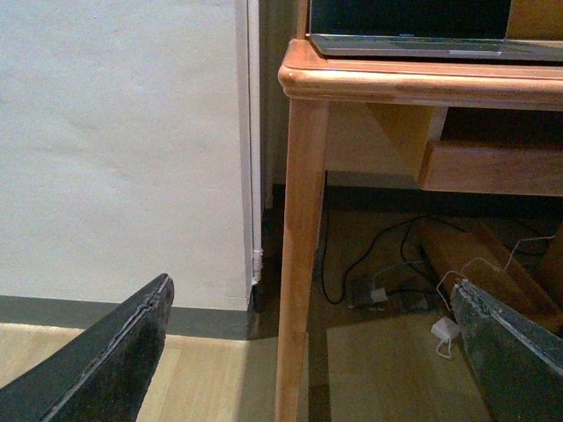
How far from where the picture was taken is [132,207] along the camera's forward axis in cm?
73.2

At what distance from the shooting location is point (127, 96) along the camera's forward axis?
611 millimetres

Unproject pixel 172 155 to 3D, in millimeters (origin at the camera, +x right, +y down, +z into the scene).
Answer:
(-207, -116, 670)

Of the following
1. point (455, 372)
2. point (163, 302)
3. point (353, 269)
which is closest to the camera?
point (163, 302)

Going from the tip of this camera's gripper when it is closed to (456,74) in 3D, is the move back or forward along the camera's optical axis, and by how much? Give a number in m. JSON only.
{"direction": "forward", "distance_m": 0.178}

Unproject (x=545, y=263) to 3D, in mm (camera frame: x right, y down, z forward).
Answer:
(786, 140, 1032)

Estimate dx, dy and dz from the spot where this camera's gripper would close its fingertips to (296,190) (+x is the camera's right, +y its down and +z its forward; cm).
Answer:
(0.8, -4.8, 26.7)

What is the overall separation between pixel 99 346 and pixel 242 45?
0.597 metres

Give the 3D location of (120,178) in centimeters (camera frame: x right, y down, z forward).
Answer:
(-32.1, -7.4, 69.7)

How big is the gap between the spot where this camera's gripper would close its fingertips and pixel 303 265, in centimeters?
32.3

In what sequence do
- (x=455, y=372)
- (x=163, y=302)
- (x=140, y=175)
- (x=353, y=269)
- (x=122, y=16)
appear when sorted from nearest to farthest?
(x=163, y=302) → (x=122, y=16) → (x=140, y=175) → (x=455, y=372) → (x=353, y=269)

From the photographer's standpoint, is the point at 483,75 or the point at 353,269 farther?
the point at 353,269

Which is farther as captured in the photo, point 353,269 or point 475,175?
point 353,269

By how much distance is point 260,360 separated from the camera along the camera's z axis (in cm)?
89.0

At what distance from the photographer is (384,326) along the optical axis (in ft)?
3.241

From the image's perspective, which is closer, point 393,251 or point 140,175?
point 140,175

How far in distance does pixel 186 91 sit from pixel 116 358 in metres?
0.604

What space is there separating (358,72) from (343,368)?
2.552ft

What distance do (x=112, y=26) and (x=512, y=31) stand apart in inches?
24.65

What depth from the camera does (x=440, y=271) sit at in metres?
1.047

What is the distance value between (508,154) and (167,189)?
0.587 meters

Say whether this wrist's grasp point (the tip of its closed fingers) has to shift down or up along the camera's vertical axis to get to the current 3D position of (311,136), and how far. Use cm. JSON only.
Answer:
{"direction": "up", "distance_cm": 9.7}

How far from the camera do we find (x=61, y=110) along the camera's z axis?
0.625 metres

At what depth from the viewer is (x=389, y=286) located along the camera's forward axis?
3.644 feet

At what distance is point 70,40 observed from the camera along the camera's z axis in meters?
0.565

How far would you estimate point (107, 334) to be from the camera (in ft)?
0.241

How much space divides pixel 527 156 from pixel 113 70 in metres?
0.608
